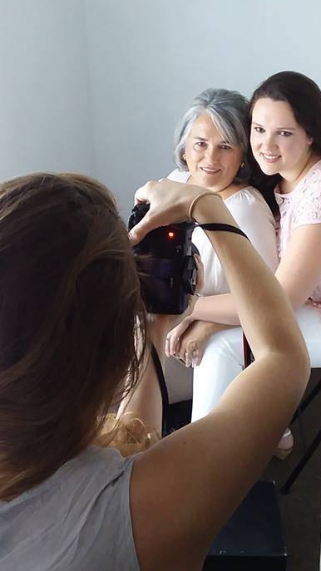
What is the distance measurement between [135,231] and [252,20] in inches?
68.6

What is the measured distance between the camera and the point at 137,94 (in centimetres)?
246

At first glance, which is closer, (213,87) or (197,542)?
(197,542)

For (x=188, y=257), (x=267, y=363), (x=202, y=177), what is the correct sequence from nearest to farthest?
(x=267, y=363)
(x=188, y=257)
(x=202, y=177)

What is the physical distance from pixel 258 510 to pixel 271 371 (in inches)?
41.9

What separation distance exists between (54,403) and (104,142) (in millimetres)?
2159

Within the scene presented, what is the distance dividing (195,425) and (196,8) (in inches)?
82.1

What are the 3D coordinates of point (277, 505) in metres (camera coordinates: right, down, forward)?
(0.30, 0.57, 1.54)

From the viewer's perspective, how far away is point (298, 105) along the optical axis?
63.6 inches

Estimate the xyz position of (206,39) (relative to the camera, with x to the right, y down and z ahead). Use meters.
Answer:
(0.17, -0.92, 2.31)

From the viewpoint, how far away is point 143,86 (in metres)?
2.44

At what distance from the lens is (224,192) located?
5.92 feet

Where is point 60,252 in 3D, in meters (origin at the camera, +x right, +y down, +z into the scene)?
(-0.08, -0.03, 0.48)

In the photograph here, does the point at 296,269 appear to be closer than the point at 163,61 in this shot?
Yes

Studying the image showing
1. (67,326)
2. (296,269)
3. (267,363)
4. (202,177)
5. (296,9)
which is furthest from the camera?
(296,9)

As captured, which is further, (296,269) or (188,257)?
(296,269)

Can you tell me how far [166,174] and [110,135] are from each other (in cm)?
29

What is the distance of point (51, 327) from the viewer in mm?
486

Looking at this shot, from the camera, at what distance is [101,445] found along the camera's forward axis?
1.86ft

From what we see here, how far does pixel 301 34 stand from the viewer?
2.20m

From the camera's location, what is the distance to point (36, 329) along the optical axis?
0.49m

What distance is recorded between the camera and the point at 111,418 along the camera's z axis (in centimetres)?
67

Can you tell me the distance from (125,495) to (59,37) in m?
2.02
